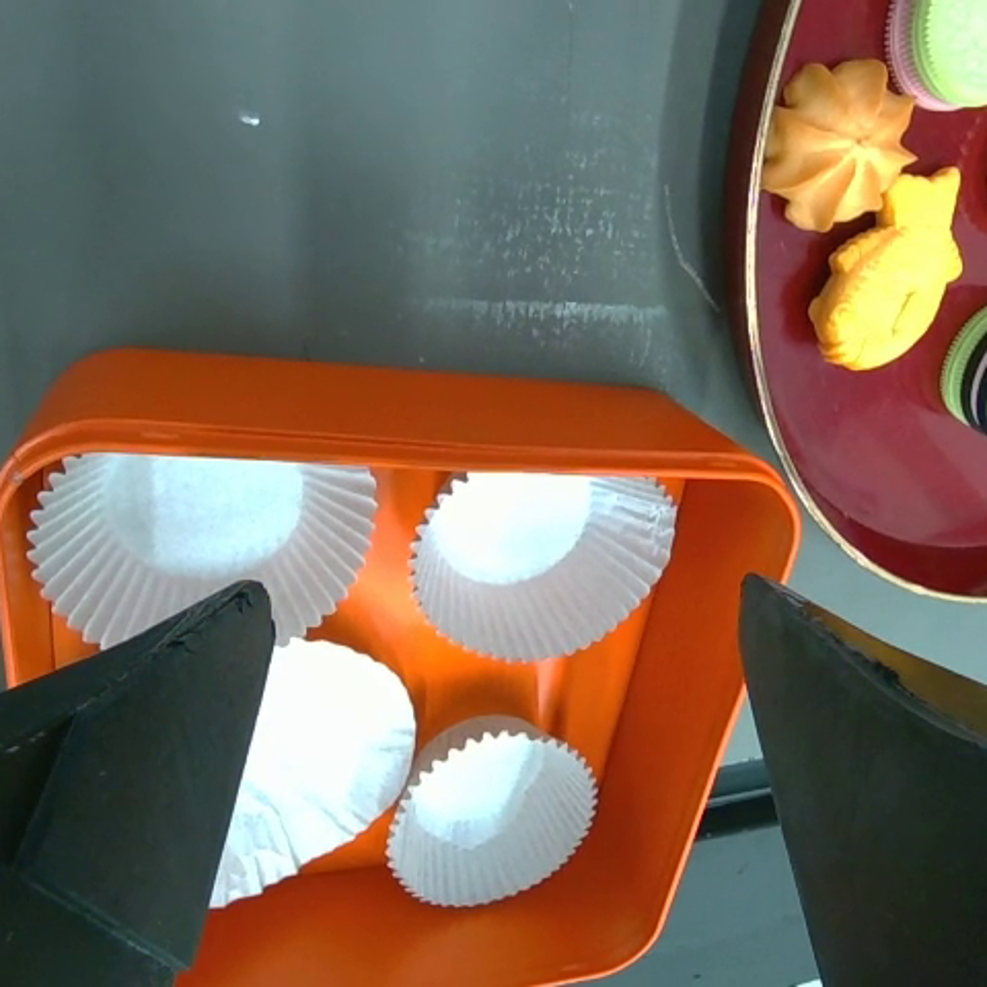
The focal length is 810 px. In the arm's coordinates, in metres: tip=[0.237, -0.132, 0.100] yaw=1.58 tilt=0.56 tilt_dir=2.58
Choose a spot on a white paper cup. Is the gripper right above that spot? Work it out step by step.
White paper cup: at (140, 535)
Spot straight below the gripper: (428, 485)
Gap right in the picture ≈ -0.072 m
Gap up in the picture ≈ -0.014 m
Picture right, in the arm's axes = (cos(yaw), sin(yaw)) = (cos(1.58), sin(1.58)) = (-0.009, 1.000)
Picture up, in the arm's axes = (-sin(yaw), cos(yaw)) = (-1.000, -0.009)
Move = gap right * picture right + gap up * picture up = -0.072 * (-0.009, 1.000) + (-0.014) * (-1.000, -0.009) = (0.015, -0.072) m
New position = tip + move = (0.237, -0.132) + (0.015, -0.072) = (0.252, -0.204) m
Length of the move = sqrt(0.015^2 + (-0.072)^2) = 0.074 m
Lined up (within 0.02 m)? 0.074 >= 0.02, so no
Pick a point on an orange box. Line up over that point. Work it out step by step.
Orange box: at (646, 700)
Spot straight below the gripper: (428, 485)
Gap right in the picture ≈ 0.075 m
Gap up in the picture ≈ -0.097 m
Picture right, in the arm's axes = (cos(yaw), sin(yaw)) = (cos(1.58), sin(1.58)) = (-0.009, 1.000)
Picture up, in the arm's axes = (-sin(yaw), cos(yaw)) = (-1.000, -0.009)
Move = gap right * picture right + gap up * picture up = 0.075 * (-0.009, 1.000) + (-0.097) * (-1.000, -0.009) = (0.096, 0.076) m
New position = tip + move = (0.237, -0.132) + (0.096, 0.076) = (0.333, -0.056) m
Length of the move = sqrt(0.096^2 + 0.076^2) = 0.122 m
Lined up before moving (within 0.02 m)? 0.122 >= 0.02, so no
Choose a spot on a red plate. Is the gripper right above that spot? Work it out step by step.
Red plate: at (934, 504)
Spot straight below the gripper: (428, 485)
Gap right in the picture ≈ 0.195 m
Gap up in the picture ≈ -0.046 m
Picture right, in the arm's axes = (cos(yaw), sin(yaw)) = (cos(1.58), sin(1.58)) = (-0.009, 1.000)
Picture up, in the arm's axes = (-sin(yaw), cos(yaw)) = (-1.000, -0.009)
Move = gap right * picture right + gap up * picture up = 0.195 * (-0.009, 1.000) + (-0.046) * (-1.000, -0.009) = (0.044, 0.195) m
New position = tip + move = (0.237, -0.132) + (0.044, 0.195) = (0.281, 0.063) m
Length of the move = sqrt(0.044^2 + 0.195^2) = 0.200 m
Lined up (within 0.02 m)? 0.200 >= 0.02, so no
